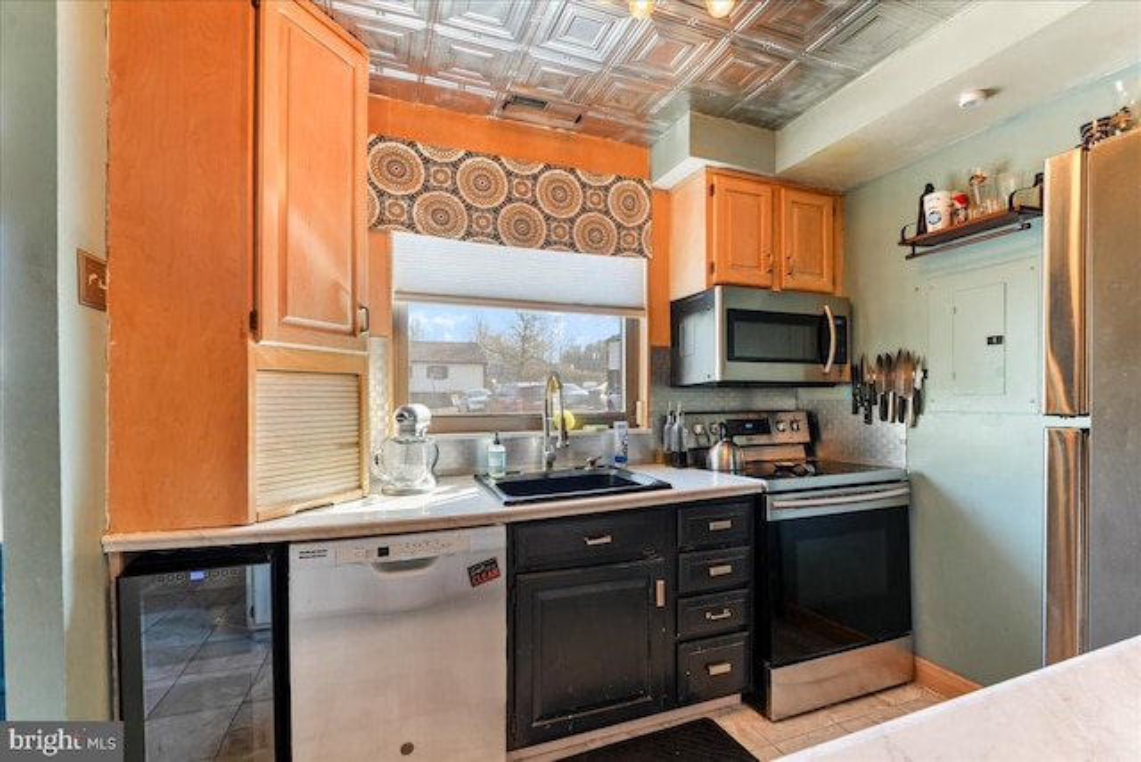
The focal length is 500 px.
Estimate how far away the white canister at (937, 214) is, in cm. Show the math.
Edge pixels: (937, 190), (937, 231)
Actual span ≈ 17.2 cm
Span in the image = 231 - 190 = 41 px
Distance from the camera = focal length * actual span / span in the image = 500 * 17.2 / 41 = 209.8 cm
